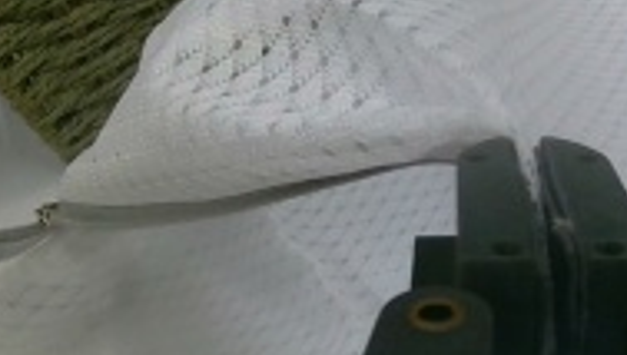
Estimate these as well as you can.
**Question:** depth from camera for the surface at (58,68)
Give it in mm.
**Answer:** 278

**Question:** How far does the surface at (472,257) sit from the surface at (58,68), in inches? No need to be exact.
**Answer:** 9

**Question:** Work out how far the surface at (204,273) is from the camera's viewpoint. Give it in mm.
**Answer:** 222

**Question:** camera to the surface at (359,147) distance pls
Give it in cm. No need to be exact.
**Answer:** 14

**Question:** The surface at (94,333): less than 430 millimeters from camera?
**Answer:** Yes.

